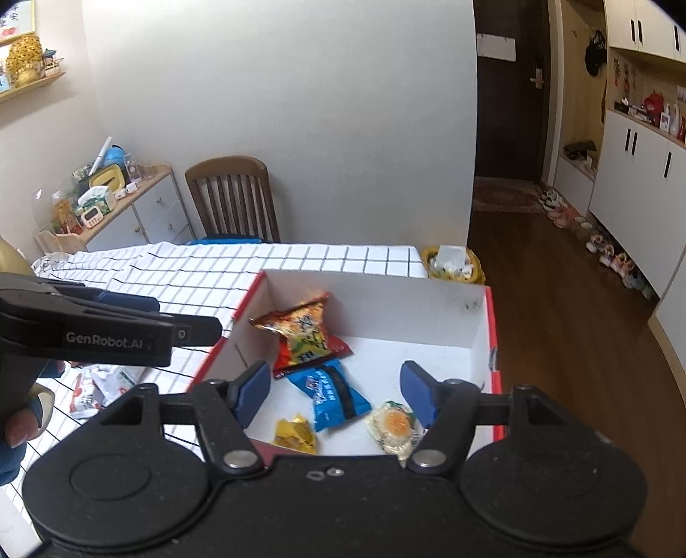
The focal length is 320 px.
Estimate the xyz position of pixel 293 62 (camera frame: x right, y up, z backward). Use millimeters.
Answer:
(-141, 746, -834)

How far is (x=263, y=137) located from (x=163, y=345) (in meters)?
1.08

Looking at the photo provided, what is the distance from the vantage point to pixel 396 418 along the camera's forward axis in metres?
0.28

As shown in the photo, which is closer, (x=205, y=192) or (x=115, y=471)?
(x=115, y=471)

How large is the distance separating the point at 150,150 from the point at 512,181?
2.57 m

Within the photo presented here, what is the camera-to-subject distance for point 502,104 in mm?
1891

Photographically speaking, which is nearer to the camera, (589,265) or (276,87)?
(276,87)

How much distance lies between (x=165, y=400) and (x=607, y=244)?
85.87 inches

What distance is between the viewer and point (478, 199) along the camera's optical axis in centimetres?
208.6

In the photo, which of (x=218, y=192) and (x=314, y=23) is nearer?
(x=314, y=23)

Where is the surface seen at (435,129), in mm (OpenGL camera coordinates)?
(328, 541, -927)

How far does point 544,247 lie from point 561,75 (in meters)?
1.39

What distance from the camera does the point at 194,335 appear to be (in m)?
0.17

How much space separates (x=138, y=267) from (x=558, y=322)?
1.57m

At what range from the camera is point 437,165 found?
3.313 feet

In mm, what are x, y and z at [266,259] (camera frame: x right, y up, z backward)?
(-123, 58, -550)

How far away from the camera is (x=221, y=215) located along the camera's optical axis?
122.7 cm

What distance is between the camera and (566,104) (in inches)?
63.43

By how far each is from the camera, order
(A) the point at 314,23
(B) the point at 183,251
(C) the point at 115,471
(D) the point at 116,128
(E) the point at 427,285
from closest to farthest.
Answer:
(C) the point at 115,471, (E) the point at 427,285, (B) the point at 183,251, (A) the point at 314,23, (D) the point at 116,128

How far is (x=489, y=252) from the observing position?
1.64 meters

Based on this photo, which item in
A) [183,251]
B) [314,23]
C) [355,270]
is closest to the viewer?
[355,270]

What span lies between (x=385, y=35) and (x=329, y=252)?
76.5 centimetres

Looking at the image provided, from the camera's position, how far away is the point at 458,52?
0.73 metres
